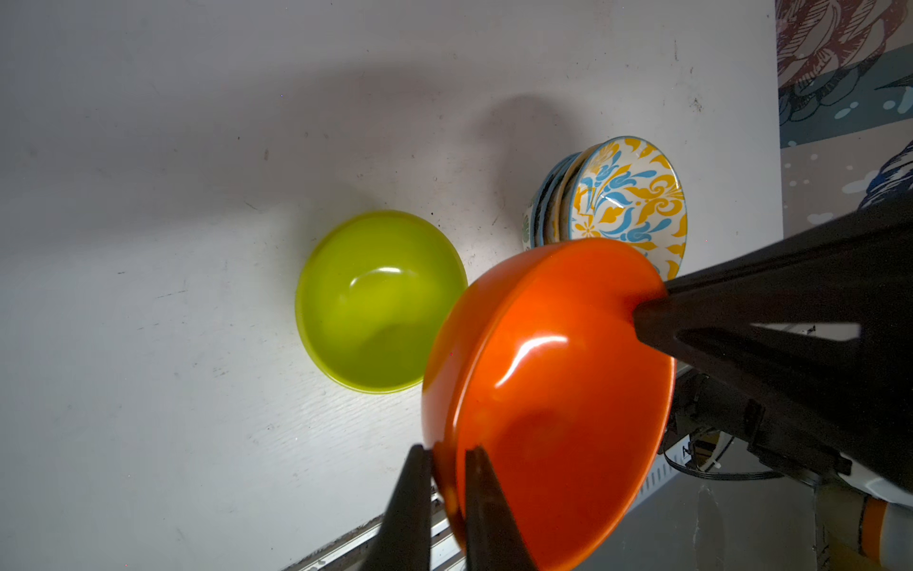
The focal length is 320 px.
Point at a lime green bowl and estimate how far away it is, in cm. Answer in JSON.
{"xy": [382, 284], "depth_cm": 24.8}
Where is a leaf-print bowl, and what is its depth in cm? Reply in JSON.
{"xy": [623, 203], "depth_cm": 27.5}
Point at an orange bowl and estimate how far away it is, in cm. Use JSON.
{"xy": [547, 385], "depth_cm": 14.5}
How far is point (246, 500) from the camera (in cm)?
23.4
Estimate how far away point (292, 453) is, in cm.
24.4
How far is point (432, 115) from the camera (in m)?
0.27
